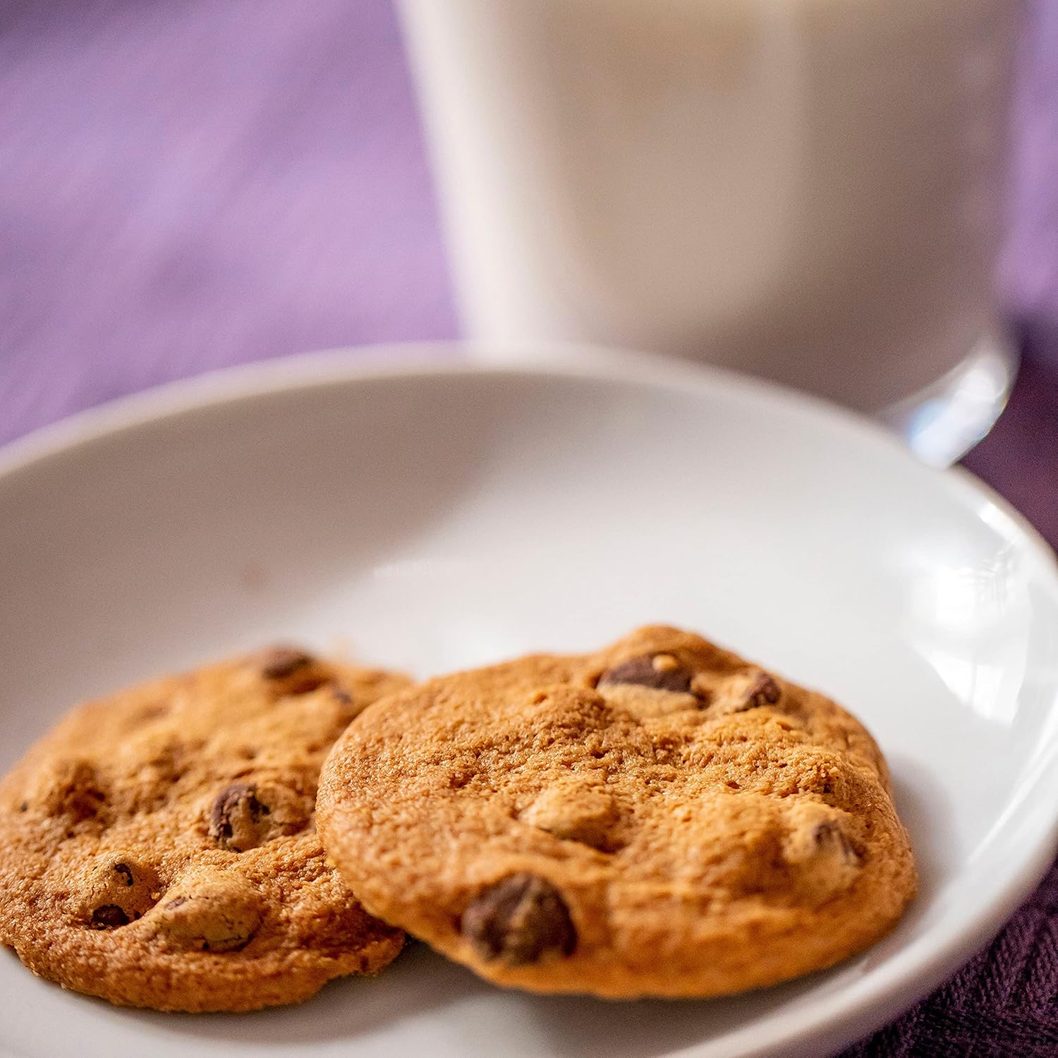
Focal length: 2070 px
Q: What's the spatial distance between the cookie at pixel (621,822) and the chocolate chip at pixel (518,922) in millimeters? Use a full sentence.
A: Measured point to point, the cookie at pixel (621,822) and the chocolate chip at pixel (518,922) are 17 mm apart.
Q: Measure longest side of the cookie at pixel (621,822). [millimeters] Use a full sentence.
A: The physical length of the cookie at pixel (621,822) comes to roughly 56 mm.
